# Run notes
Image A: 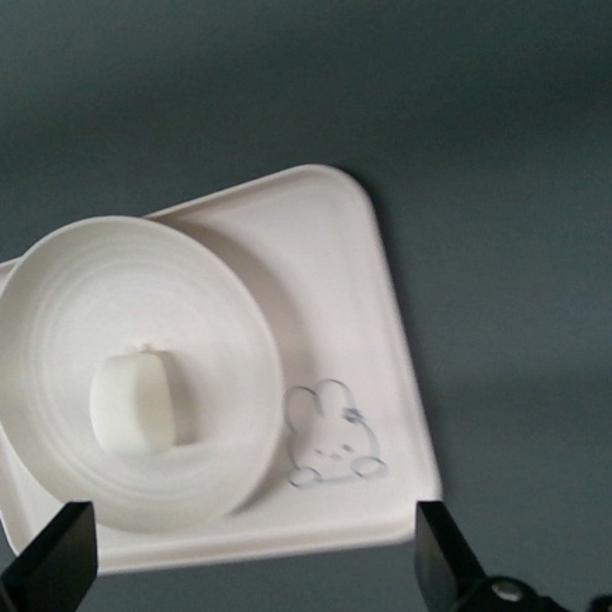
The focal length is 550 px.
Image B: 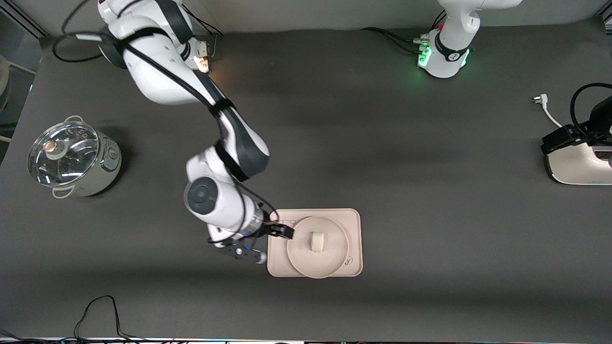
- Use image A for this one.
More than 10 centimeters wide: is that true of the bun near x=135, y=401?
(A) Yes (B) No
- (B) No
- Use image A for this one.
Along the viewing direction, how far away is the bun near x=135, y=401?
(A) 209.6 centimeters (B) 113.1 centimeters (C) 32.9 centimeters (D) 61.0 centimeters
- (C) 32.9 centimeters
